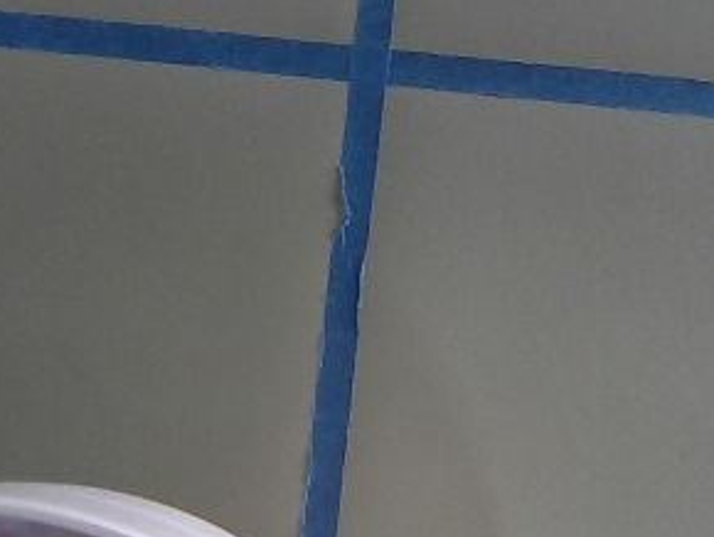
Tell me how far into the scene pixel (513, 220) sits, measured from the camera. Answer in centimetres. 30.7
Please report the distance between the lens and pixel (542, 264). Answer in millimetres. 307
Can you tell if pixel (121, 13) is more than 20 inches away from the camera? no
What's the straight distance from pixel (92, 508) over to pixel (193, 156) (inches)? 4.4
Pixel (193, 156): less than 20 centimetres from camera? no
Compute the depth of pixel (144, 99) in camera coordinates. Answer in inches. 12.5
